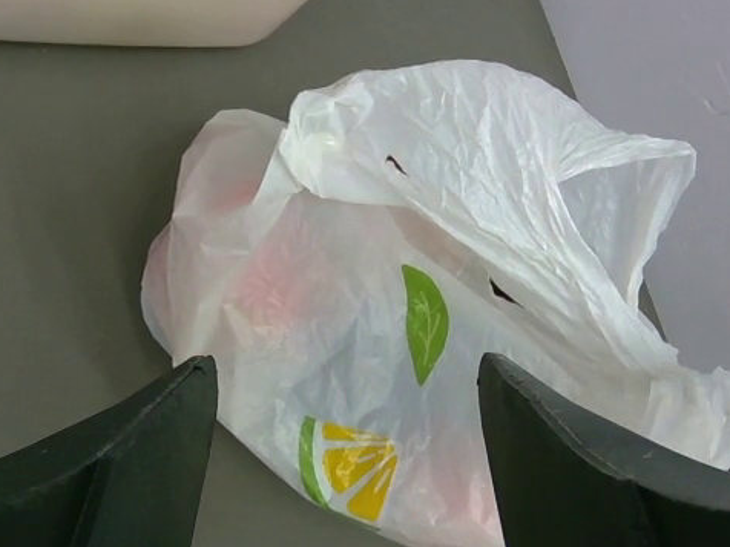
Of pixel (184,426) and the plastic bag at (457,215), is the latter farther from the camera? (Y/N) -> Y
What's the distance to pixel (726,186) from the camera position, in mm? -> 700 mm
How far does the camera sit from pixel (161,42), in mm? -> 364 mm
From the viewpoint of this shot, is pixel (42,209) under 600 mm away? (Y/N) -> Y
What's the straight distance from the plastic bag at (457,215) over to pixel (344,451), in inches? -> 5.2 in
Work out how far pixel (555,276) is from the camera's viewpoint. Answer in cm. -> 26.2 cm
